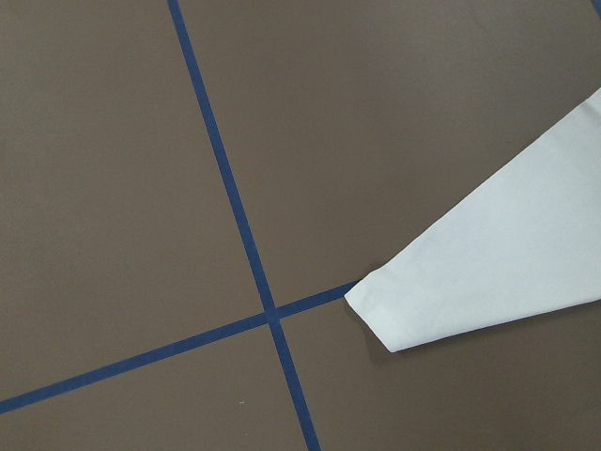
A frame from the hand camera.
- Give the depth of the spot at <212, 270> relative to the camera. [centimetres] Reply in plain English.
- The spot at <212, 270> is at a depth of 38.5 cm.
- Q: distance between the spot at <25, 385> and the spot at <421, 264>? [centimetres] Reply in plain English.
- The straight-line distance between the spot at <25, 385> and the spot at <421, 264> is 35.4 cm.
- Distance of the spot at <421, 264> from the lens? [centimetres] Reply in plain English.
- The camera is separated from the spot at <421, 264> by 38.3 cm.
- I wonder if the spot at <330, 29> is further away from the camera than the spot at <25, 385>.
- yes
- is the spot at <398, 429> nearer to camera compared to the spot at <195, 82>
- yes
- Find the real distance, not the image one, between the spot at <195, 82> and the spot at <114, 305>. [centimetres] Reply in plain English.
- distance from the spot at <195, 82> to the spot at <114, 305> is roughly 21.9 cm
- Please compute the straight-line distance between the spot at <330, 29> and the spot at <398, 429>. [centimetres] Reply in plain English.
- The 3D distance between the spot at <330, 29> and the spot at <398, 429> comes to 37.1 cm.
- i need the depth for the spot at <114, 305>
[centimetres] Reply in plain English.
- In camera coordinates, the spot at <114, 305> has a depth of 38.0 cm.
